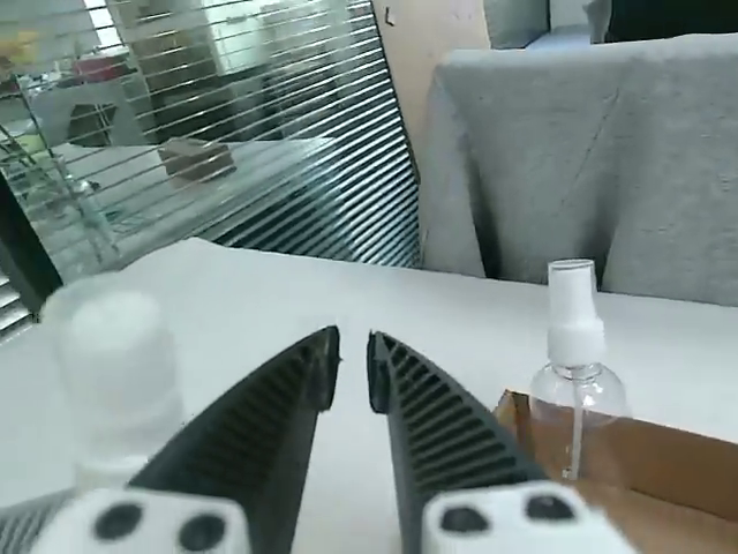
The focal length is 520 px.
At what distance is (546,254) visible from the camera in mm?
466

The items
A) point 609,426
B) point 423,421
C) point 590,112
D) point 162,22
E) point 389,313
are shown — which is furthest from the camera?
point 162,22

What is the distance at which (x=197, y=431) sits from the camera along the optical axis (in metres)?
0.093

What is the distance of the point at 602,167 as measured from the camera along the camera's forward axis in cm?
38.7

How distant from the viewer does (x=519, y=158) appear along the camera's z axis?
1.406ft

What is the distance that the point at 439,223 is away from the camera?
20.21 inches

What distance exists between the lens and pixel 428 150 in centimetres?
48.4

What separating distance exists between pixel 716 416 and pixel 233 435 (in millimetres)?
324

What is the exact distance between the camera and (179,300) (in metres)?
0.596

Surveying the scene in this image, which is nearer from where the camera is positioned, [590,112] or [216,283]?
[590,112]

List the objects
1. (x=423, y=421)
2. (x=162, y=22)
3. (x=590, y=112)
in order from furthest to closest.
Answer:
1. (x=162, y=22)
2. (x=590, y=112)
3. (x=423, y=421)

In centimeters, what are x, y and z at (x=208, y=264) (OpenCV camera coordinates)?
(-22.0, -1.6, 67.3)

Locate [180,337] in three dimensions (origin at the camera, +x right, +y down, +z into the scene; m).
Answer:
(-0.199, 0.061, 0.524)

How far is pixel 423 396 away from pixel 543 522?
0.037 m

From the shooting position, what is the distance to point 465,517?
76 mm

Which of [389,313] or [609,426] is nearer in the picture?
[609,426]

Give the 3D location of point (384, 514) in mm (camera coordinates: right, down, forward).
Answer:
(4, 137, 302)

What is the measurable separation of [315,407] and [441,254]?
422mm

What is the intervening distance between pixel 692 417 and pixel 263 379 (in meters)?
0.305

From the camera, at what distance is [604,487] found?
0.785ft

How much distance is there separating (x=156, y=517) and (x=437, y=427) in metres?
0.050

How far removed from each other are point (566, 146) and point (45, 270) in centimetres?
55.9

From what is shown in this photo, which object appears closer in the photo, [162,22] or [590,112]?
[590,112]
